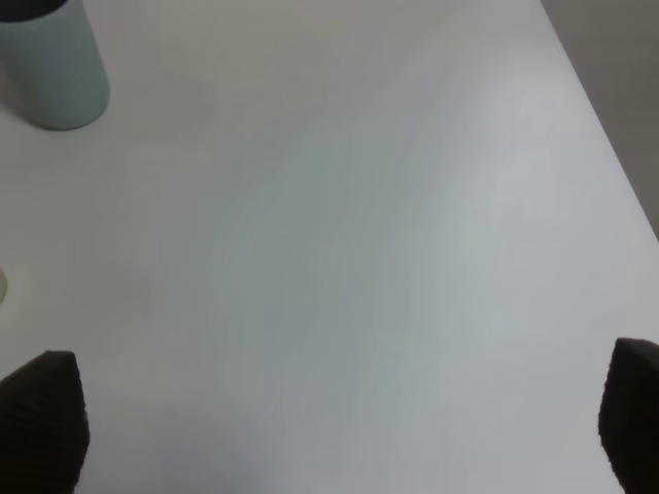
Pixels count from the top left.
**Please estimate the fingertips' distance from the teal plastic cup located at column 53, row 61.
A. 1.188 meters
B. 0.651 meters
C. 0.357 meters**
C

